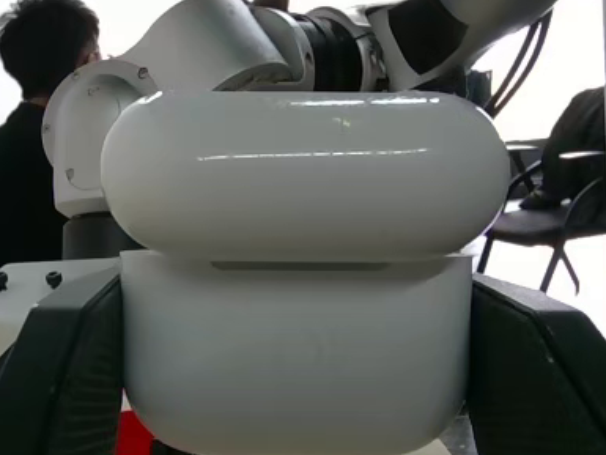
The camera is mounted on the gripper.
[request] In terms of depth, which comes first from the camera: point (x=232, y=378) or point (x=210, y=8)?
A. point (x=210, y=8) B. point (x=232, y=378)
[reply] B
[request] In terms of depth, which comes first from the camera: point (x=63, y=122) or point (x=254, y=101)?
A. point (x=63, y=122) B. point (x=254, y=101)
[reply] B
[request] Quick one: depth of point (x=194, y=432)?
A. 1.3 inches B. 2.1 inches C. 3.4 inches
[reply] C
[request] Find the distance between point (x=458, y=314) and the camera.
A. 2.4 inches B. 3.4 inches
[reply] B
[request] Depth of point (x=51, y=337) from the viewer?
A. 13.0 inches B. 6.0 inches C. 2.8 inches D. 28.0 inches
[reply] C
[request] In three-dimensional space, how far apart are point (x=458, y=314) and point (x=194, y=432)?
A. 0.6 inches B. 1.0 inches C. 1.6 inches D. 2.6 inches
[reply] C
